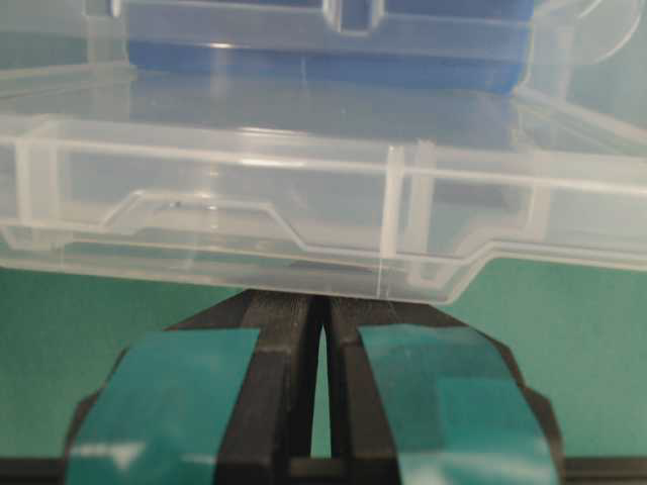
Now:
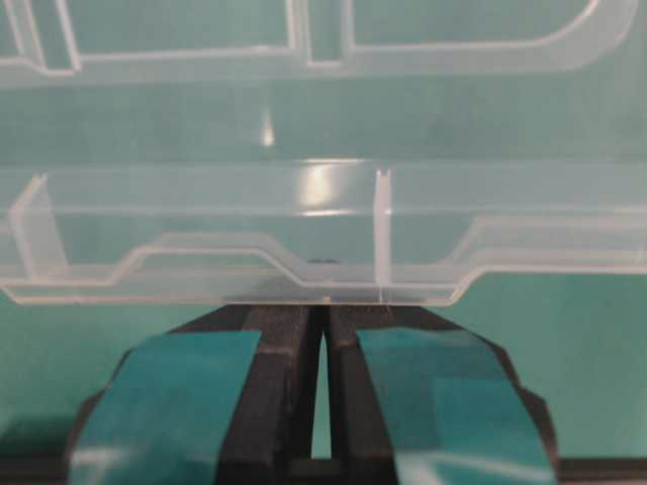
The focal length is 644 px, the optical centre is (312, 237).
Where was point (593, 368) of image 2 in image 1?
out of view
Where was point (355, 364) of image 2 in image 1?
on the gripper
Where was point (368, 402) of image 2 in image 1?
on the gripper
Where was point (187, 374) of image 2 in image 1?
on the gripper
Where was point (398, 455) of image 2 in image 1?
on the gripper
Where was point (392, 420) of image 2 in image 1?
on the gripper
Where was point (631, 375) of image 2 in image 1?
out of view
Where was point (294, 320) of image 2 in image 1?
on the gripper
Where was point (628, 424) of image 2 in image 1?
out of view
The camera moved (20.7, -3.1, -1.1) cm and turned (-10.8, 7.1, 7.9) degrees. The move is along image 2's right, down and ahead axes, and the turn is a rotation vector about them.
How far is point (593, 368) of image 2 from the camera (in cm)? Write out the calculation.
In image 1: out of view, so can't triangulate
Depth by eye ≈ 34.9 cm
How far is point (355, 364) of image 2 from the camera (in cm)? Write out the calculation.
In image 1: it moves with the camera, so can't triangulate
Depth by eye ≈ 8.4 cm
